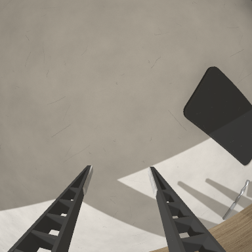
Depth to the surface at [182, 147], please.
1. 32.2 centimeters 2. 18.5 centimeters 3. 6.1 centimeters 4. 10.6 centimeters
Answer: 2. 18.5 centimeters
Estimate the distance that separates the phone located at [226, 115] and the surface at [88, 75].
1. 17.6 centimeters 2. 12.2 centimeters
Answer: 1. 17.6 centimeters
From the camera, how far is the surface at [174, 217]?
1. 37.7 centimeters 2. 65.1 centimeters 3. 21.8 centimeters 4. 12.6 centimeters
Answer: 3. 21.8 centimeters
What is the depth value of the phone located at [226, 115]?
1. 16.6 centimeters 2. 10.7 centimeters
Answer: 1. 16.6 centimeters
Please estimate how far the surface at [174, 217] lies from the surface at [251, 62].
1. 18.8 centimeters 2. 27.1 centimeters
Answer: 2. 27.1 centimeters
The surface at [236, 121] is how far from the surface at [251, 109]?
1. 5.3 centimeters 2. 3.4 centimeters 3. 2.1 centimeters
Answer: 2. 3.4 centimeters
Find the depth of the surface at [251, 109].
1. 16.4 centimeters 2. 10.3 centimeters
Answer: 1. 16.4 centimeters
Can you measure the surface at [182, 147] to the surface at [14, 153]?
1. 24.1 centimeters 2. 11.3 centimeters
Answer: 1. 24.1 centimeters
